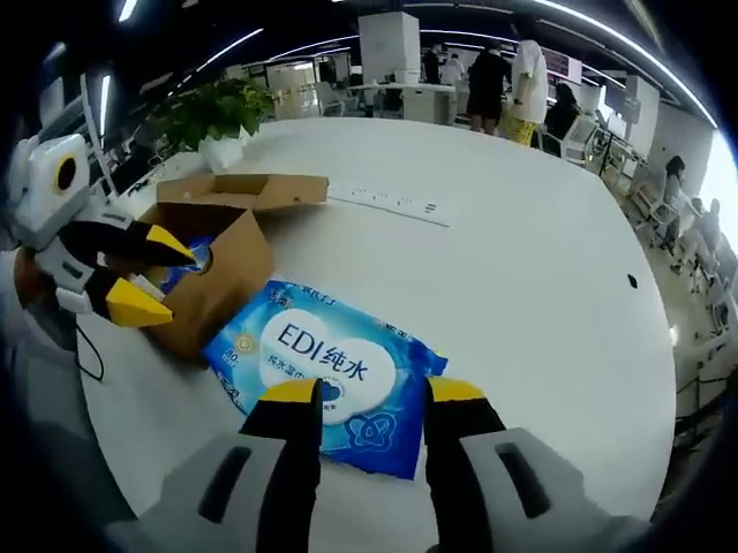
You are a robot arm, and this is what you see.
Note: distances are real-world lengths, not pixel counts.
[INFO] the point at (494, 295) to the point at (435, 177) dist: 10.9 inches
[INFO] the point at (232, 226) to the point at (352, 115) dist: 119.8 inches
[INFO] the point at (559, 401) to the point at (459, 216) dist: 11.0 inches
[INFO] camera range to the point at (494, 295): 9.3 inches
[INFO] camera-to-point at (232, 226) distance: 8.0 inches
[INFO] depth at the point at (459, 216): 13.2 inches
[INFO] measured depth of the point at (352, 115): 101.2 inches
[INFO] the point at (435, 177) camera distance: 16.7 inches
